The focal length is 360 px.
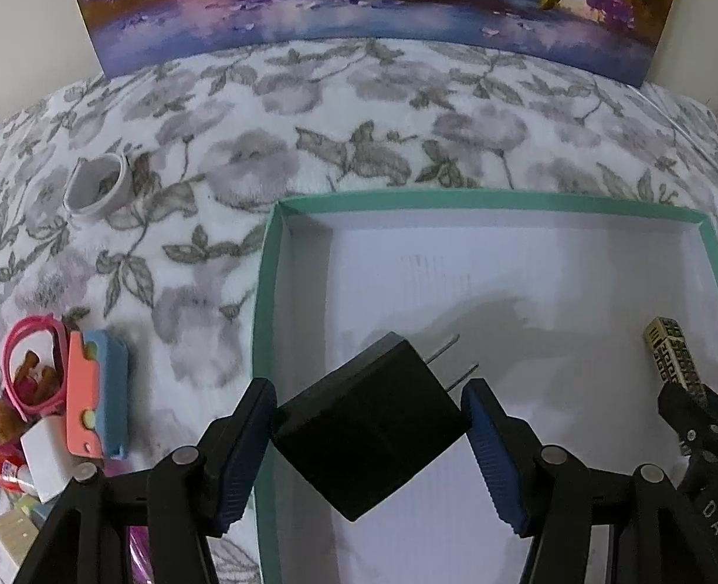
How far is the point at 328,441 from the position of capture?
3.66 inches

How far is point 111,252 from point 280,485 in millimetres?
177

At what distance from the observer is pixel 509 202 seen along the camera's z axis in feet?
0.554

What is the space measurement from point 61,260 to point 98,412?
119mm

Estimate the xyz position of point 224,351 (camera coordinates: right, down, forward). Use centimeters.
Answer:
(-6.8, 3.0, 17.2)

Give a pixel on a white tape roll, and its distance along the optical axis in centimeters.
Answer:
(101, 183), 21.7 centimeters

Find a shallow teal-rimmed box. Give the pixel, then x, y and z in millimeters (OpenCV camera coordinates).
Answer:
(491,199), at (66, -46, 168)

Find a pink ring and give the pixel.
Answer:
(30, 359)

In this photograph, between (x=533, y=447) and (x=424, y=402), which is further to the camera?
(x=424, y=402)

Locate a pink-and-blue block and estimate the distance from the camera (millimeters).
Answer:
(95, 394), 145 millimeters

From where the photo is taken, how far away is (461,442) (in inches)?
5.90

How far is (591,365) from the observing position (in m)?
0.159

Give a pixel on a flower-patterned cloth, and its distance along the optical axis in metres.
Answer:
(368,124), 0.222 metres

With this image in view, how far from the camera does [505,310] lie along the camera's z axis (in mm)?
171

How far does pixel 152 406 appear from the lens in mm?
161

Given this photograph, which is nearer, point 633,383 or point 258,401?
point 258,401

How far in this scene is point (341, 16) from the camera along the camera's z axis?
0.815ft

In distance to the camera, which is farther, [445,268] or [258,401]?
[445,268]

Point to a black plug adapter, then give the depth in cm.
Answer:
[368,432], 9.5 cm

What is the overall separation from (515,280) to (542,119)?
145 millimetres

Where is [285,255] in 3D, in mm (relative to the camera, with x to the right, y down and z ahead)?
(-36, -18, 174)

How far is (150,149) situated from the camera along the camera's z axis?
0.741ft

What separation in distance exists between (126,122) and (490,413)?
13.27 inches
